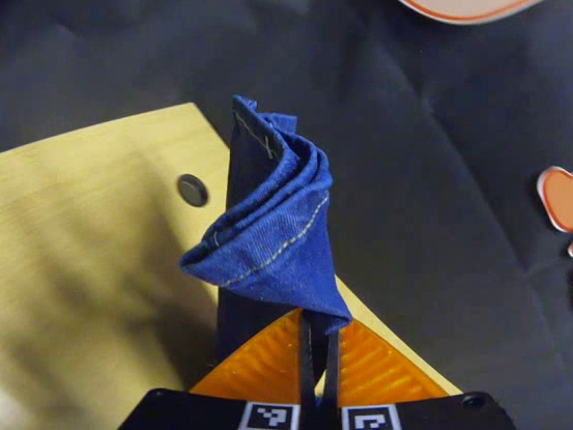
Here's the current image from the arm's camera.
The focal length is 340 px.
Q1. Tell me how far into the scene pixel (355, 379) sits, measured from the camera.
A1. Looks like 3.4 inches.

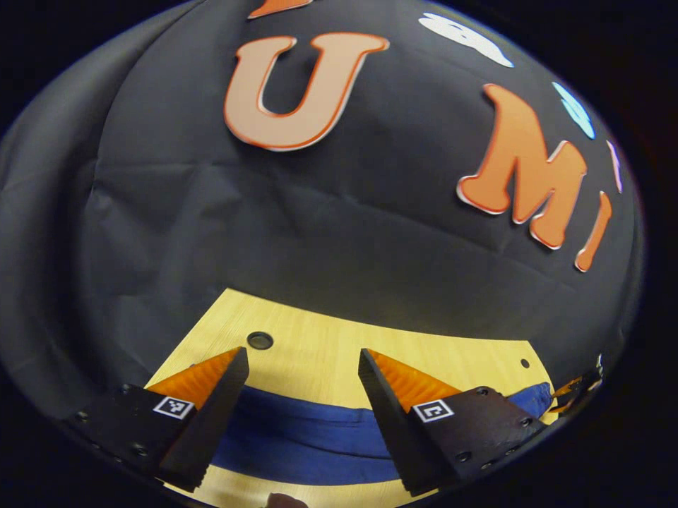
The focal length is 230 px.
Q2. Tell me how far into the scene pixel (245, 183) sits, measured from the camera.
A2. Looks like 15.7 inches.

